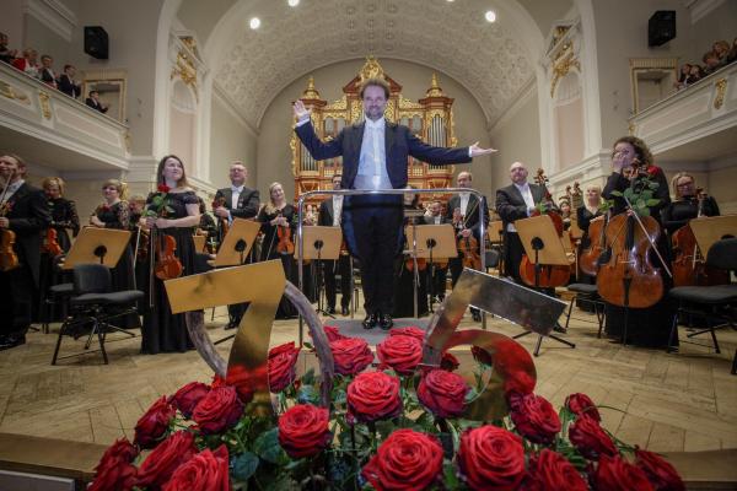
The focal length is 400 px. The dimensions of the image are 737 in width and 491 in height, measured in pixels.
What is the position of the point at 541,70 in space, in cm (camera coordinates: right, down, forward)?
(411, -417, 952)

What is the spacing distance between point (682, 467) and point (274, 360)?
1.08m

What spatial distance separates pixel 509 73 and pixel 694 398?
1097 centimetres

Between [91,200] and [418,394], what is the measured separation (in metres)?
9.70

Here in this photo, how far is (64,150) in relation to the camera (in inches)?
271

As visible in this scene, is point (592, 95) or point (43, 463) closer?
point (43, 463)

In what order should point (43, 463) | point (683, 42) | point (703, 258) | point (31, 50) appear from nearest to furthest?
point (43, 463)
point (703, 258)
point (31, 50)
point (683, 42)

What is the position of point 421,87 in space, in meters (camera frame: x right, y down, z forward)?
(1.83, -5.40, 13.69)

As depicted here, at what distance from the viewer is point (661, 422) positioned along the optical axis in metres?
1.67

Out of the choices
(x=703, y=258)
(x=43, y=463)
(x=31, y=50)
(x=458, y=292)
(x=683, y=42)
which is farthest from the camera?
(x=683, y=42)

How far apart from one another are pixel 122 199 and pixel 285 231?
1.83 m

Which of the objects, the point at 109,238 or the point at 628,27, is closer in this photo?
the point at 109,238

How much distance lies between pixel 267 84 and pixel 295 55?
1.31 meters

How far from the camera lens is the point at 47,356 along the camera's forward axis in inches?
120

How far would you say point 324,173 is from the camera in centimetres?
1232

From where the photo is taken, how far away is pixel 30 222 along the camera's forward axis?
337 centimetres

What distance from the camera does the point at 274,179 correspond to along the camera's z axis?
46.0 ft

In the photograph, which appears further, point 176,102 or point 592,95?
point 176,102

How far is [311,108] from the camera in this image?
12453 millimetres

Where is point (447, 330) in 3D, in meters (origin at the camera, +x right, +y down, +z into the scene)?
(0.17, 0.18, 0.83)

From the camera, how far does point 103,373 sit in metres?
2.56

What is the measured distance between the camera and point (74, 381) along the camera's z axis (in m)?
2.41

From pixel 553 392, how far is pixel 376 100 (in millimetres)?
1908
